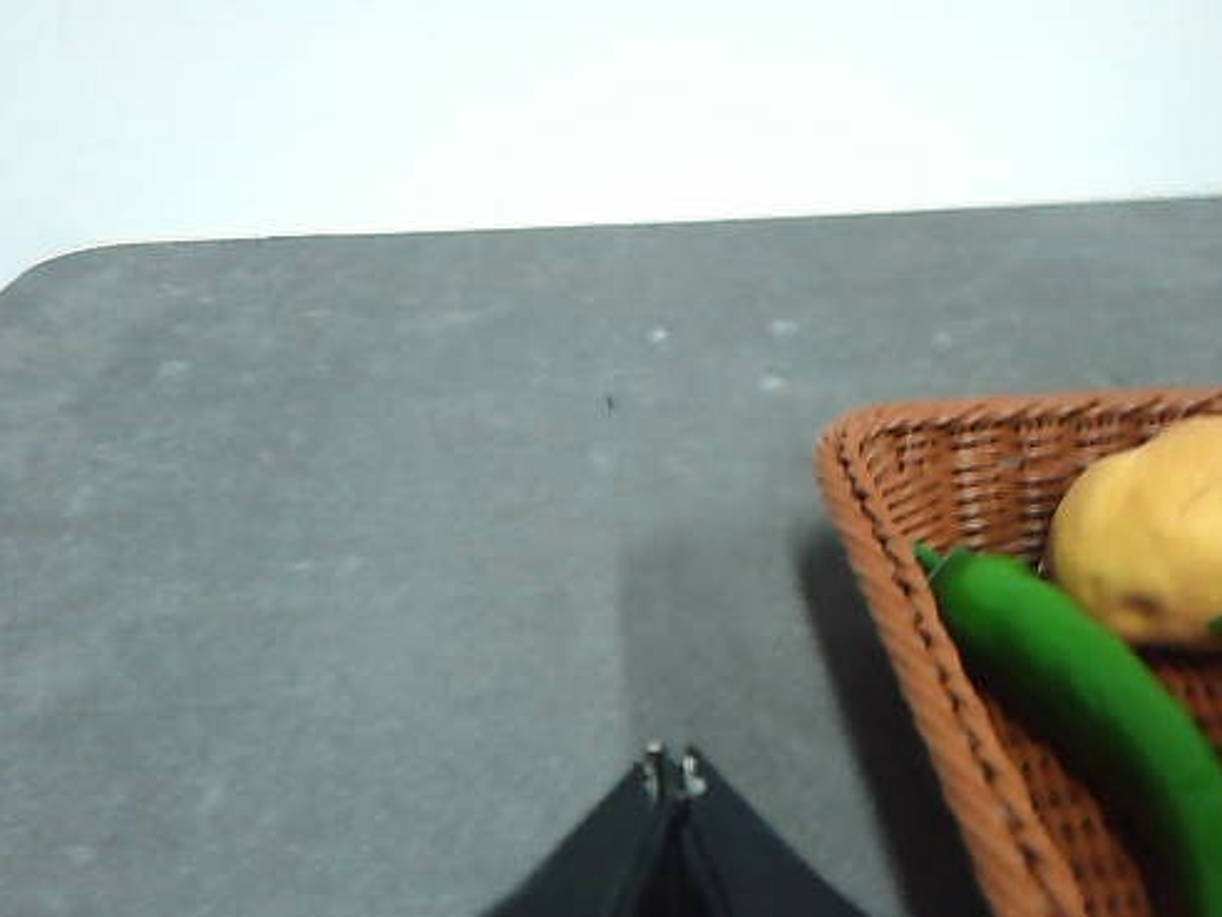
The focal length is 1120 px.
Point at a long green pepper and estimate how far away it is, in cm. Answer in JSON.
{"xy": [1059, 669], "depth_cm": 28.4}
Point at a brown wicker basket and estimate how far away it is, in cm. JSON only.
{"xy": [954, 470], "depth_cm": 35.8}
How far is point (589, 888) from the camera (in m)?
0.095
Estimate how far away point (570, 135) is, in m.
0.716
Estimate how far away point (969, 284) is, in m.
0.637
